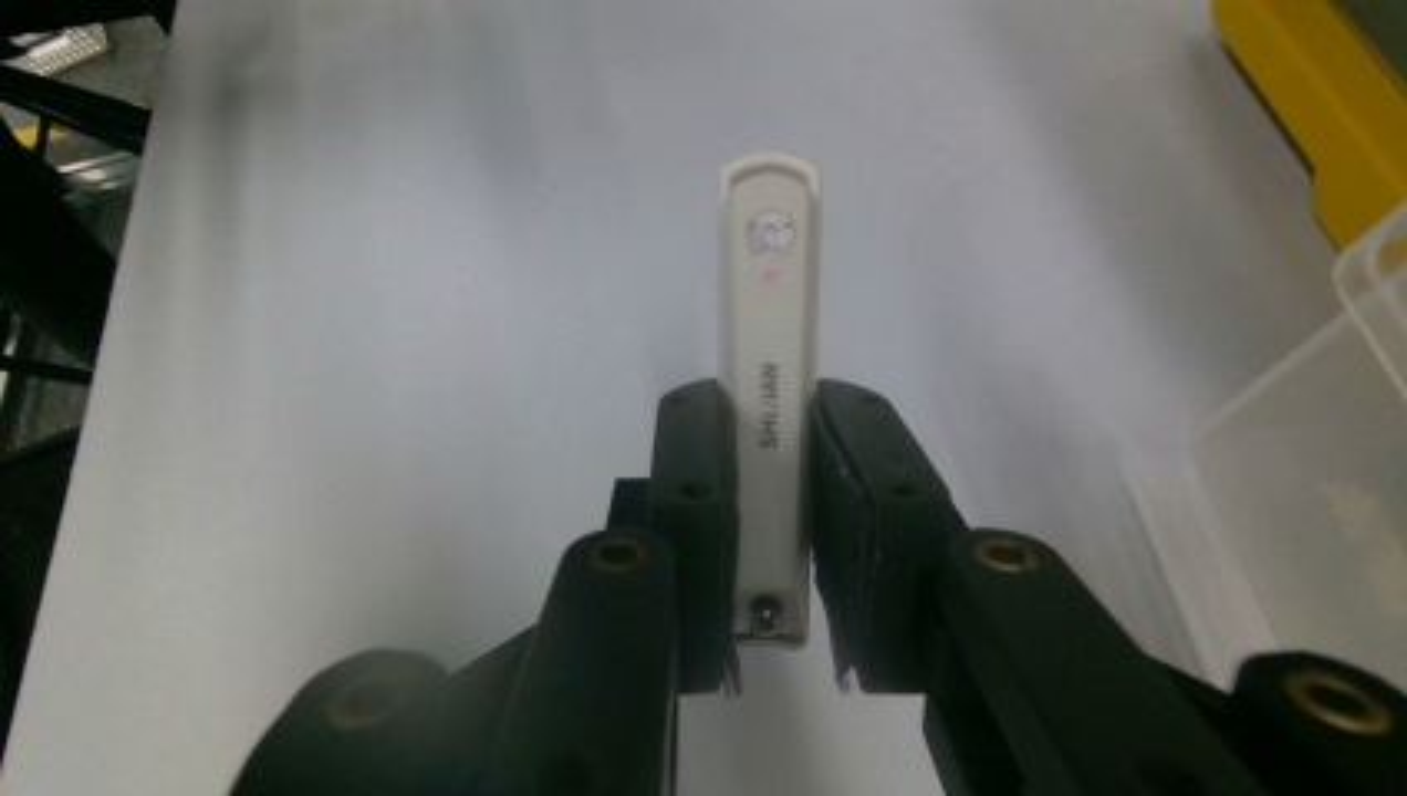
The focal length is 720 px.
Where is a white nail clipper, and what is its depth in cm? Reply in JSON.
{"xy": [768, 200], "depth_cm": 8.5}
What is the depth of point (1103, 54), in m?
0.223
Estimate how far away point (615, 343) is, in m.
0.201
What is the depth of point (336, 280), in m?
0.221
